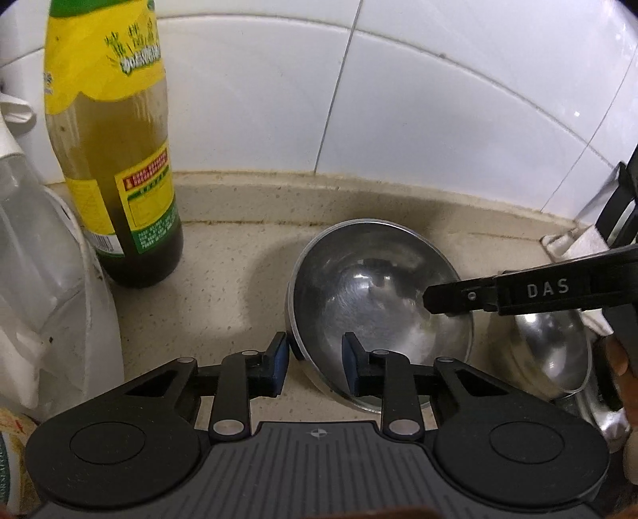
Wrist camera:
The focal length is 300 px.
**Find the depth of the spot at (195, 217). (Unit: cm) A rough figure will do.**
23 centimeters

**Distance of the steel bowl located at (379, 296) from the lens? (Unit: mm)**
192 millimeters

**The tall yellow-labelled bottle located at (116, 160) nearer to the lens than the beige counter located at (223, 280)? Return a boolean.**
True

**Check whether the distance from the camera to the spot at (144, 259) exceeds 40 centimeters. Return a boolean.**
False

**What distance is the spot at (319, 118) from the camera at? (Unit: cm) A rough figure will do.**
20 centimeters

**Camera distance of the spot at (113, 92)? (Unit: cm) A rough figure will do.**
8 centimeters

